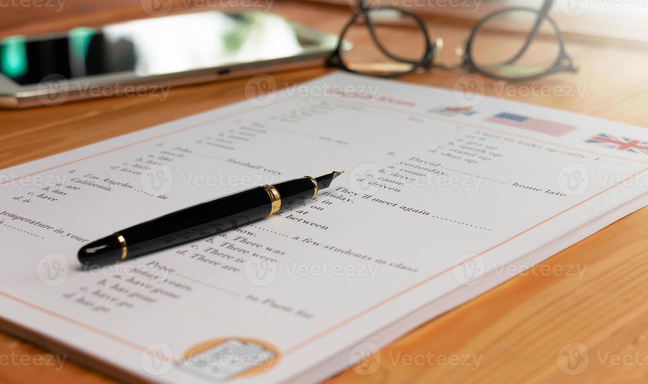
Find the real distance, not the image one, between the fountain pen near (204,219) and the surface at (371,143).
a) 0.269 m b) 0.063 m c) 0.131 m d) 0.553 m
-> c) 0.131 m
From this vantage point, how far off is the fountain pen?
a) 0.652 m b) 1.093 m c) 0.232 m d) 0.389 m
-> d) 0.389 m
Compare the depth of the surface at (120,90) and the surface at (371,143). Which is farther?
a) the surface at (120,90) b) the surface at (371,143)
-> a) the surface at (120,90)
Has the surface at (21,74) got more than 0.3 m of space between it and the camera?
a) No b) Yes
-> b) Yes
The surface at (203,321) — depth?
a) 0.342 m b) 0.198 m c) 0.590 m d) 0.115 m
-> a) 0.342 m
